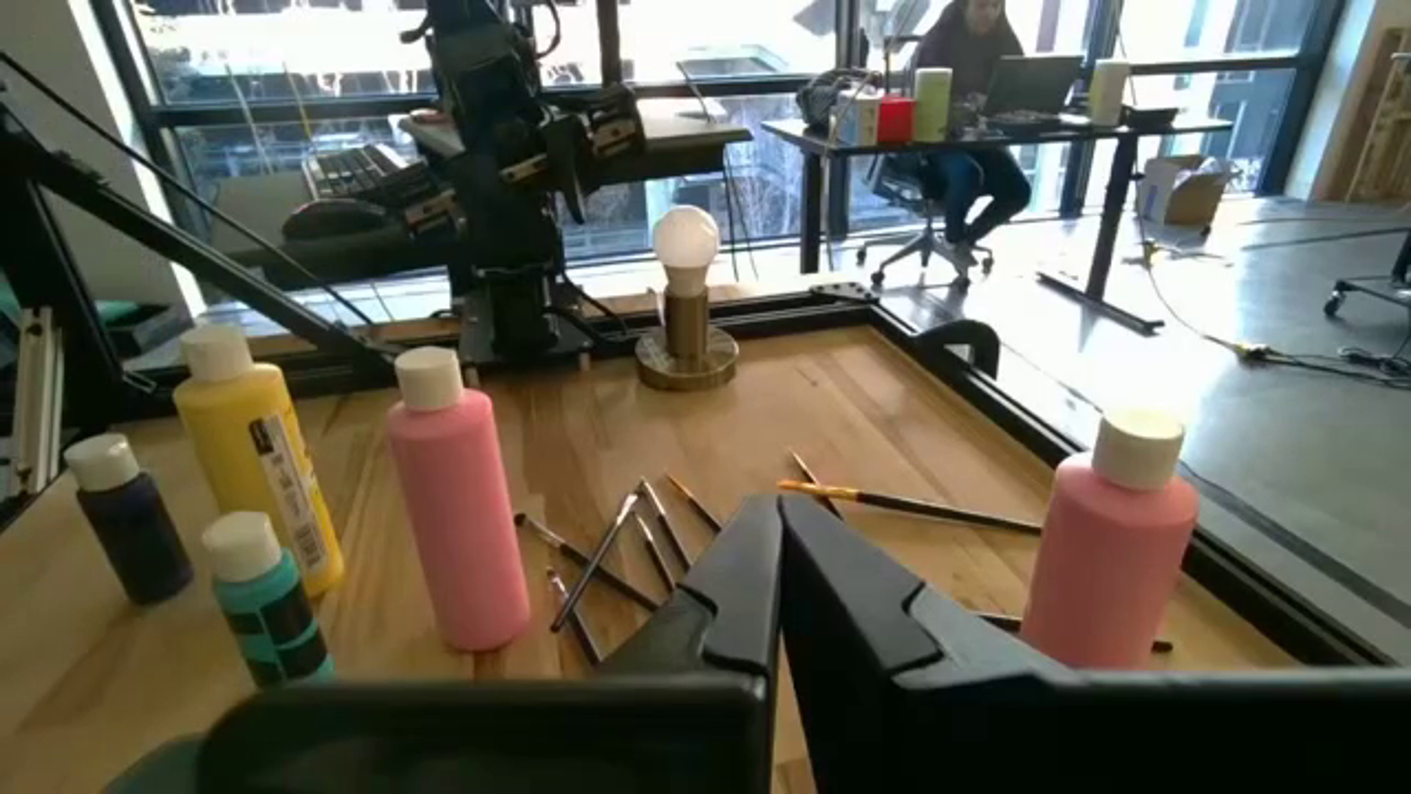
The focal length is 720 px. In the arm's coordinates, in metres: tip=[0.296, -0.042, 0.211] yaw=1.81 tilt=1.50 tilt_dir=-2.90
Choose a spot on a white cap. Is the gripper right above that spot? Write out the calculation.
White cap: at (1138, 433)
Going straight down, the gripper lands: below the image
Error right in the image ≈ 0.133 m
Error up in the image ≈ 0.129 m
Image right, in the arm's axes = (cos(yaw), sin(yaw)) = (cos(1.81), sin(1.81)) = (-0.237, 0.972)
Image up, in the arm's axes = (-sin(yaw), cos(yaw)) = (-0.972, -0.237)
Move = error right × image right + error up × image up = 0.133 × (-0.237, 0.972) + 0.129 × (-0.972, -0.237) = (-0.157, 0.099) m
Goal = tip + move = (0.296, -0.042) + (-0.157, 0.099) = (0.139, 0.057) m
Length of the move = √((-0.157)² + 0.099²) = 0.186 m
Lined up (within 0.02 m)? 0.186 ≥ 0.02, so no
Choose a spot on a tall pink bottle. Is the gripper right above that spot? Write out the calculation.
Tall pink bottle: at (444, 440)
Going straight down, the gripper lands: below the image
Error right in the image ≈ -0.138 m
Error up in the image ≈ 0.192 m
Image right, in the arm's axes = (cos(yaw), sin(yaw)) = (cos(1.81), sin(1.81)) = (-0.237, 0.972)
Image up, in the arm's axes = (-sin(yaw), cos(yaw)) = (-0.972, -0.237)
Move = error right × image right + error up × image up = -0.138 × (-0.237, 0.972) + 0.192 × (-0.972, -0.237) = (-0.154, -0.180) m
Goal = tip + move = (0.296, -0.042) + (-0.154, -0.180) = (0.142, -0.222) m
Length of the move = √((-0.154)² + (-0.180)²) = 0.237 m
Lined up (within 0.02 m)? 0.237 ≥ 0.02, so no
